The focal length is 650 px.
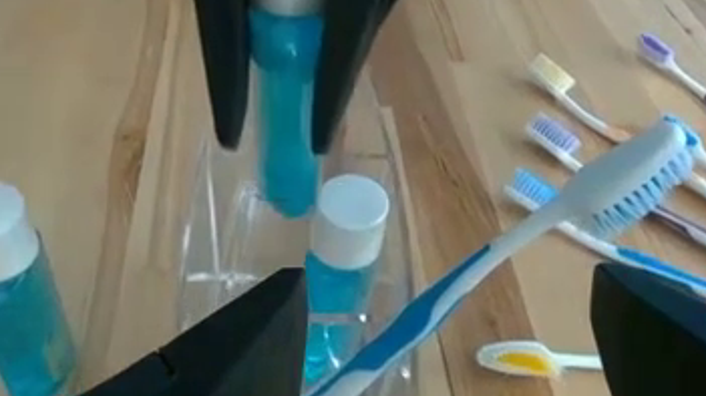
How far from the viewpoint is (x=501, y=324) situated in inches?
11.21

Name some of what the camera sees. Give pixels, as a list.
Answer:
- blue toothbrush (501, 250)

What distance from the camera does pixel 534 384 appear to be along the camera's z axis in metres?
0.267

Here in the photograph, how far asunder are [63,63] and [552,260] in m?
0.285

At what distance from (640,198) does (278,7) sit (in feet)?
0.291

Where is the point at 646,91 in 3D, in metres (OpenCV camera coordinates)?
(0.196, -0.071, 0.418)

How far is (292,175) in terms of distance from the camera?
159 mm

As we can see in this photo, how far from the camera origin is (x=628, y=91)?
0.416 m

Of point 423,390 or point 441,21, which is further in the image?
point 441,21

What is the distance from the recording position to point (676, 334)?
0.078 m

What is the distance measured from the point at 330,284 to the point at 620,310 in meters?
0.126

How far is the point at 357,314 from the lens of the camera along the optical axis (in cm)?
22.9

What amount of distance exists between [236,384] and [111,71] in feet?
1.099

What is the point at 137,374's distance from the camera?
7.0 cm

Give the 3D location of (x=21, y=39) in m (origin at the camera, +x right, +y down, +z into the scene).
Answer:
(-0.189, -0.091, 0.381)

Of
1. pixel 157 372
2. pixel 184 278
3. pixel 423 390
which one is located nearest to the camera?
pixel 157 372

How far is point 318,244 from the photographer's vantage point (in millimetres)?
202

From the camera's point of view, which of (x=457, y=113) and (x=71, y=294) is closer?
(x=71, y=294)
